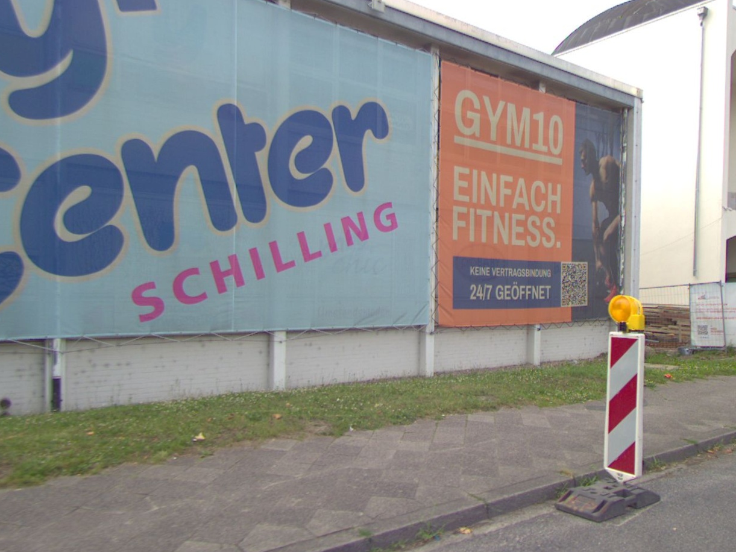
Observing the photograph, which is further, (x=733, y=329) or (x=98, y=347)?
(x=733, y=329)

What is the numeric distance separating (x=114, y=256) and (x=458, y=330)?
7895 mm

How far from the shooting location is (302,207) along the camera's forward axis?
11736 millimetres

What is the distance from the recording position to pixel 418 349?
13.7m

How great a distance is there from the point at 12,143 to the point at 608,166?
14.8 metres

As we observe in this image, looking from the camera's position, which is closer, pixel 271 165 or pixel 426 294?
pixel 271 165

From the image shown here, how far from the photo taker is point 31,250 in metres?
9.19

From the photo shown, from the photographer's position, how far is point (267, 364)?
11666 millimetres

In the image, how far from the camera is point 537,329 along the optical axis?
15688mm

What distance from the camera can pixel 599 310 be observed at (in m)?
17.1

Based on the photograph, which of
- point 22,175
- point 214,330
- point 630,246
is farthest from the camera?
point 630,246

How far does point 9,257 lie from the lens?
29.8ft

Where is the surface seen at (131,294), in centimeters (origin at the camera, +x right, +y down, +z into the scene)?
(-385, 29, 1000)

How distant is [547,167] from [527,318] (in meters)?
3.90

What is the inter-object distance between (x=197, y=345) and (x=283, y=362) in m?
1.62

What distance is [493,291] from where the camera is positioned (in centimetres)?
1471

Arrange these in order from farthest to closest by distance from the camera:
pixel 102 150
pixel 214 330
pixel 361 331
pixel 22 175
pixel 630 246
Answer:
pixel 630 246
pixel 361 331
pixel 214 330
pixel 102 150
pixel 22 175

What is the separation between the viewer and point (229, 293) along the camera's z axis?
35.8 feet

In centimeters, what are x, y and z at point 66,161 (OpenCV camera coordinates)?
(-458, -168, 943)

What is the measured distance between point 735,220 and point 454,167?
557 inches

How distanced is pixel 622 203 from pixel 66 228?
14961 mm

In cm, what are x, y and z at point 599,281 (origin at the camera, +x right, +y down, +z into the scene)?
(675, 14, 1710)
